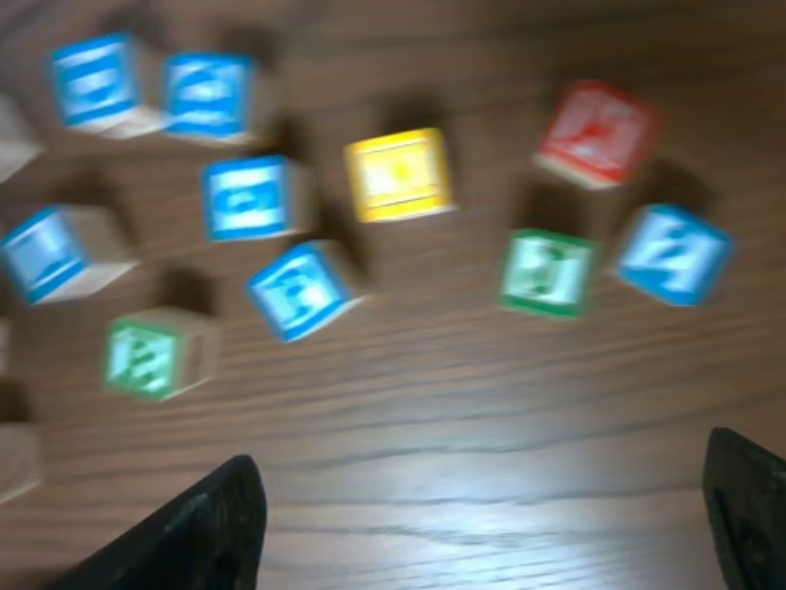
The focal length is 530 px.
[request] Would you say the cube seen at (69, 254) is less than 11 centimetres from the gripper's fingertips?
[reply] no
